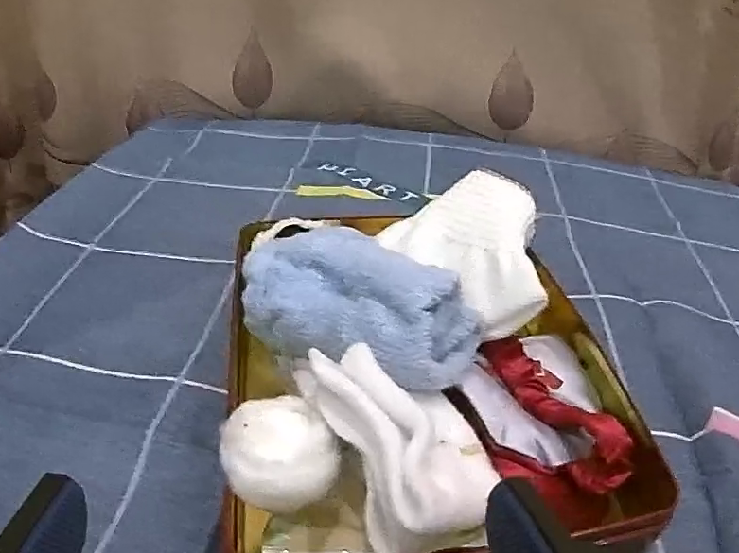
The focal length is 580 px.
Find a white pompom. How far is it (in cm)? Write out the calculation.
Location: (281, 454)
Edges: (253, 400), (304, 506)
Size in pixels = √((304 - 253)² + (506 - 400)²) = 118 px
Physical size ≈ 4.2 cm
Distance = focal length × physical size / size in pixels = 580 × 4.2 / 118 = 20.6 cm
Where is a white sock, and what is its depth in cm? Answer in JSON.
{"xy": [475, 228], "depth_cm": 27.1}
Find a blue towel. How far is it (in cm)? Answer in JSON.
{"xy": [328, 291], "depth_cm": 24.7}
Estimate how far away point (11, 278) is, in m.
0.397
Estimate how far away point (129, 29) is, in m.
0.601
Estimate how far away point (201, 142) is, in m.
0.600
